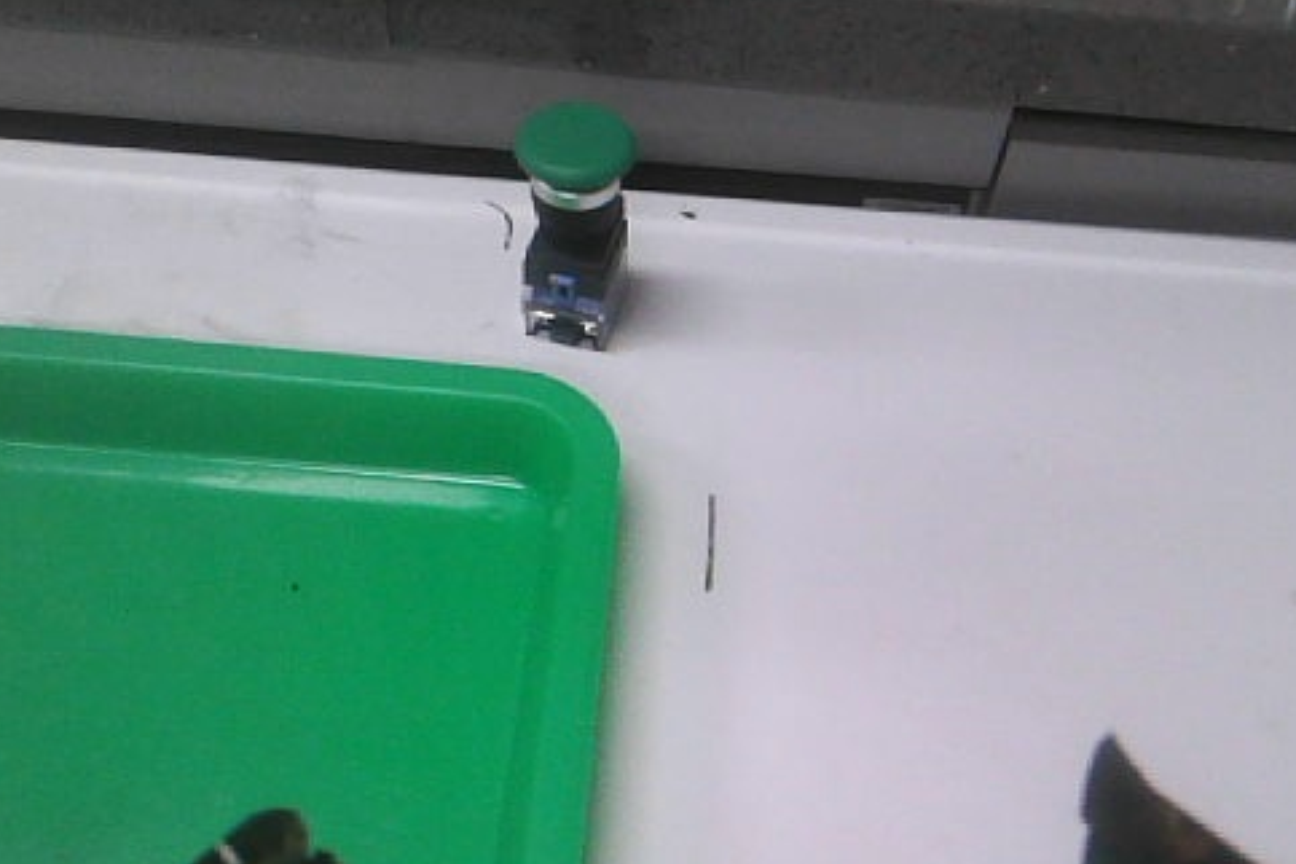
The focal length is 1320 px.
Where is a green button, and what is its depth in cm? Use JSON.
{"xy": [575, 148], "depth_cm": 41.3}
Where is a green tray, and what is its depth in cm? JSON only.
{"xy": [159, 591], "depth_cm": 39.1}
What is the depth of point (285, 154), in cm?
51.9
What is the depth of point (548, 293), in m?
0.449
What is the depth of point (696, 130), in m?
0.505
